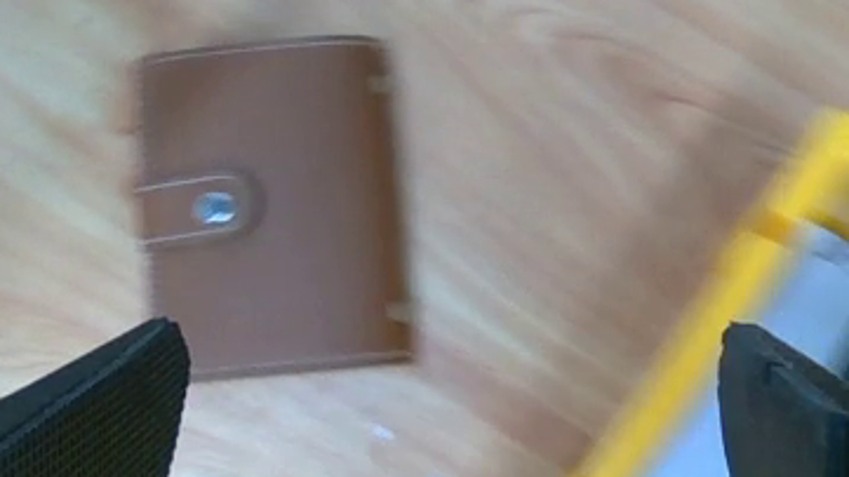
Which side edge, right or left, could the silver snap reach with the shorter sideways trip?
Left
Would the silver snap appear on the left or right if this photo were shown mirrored?
Right
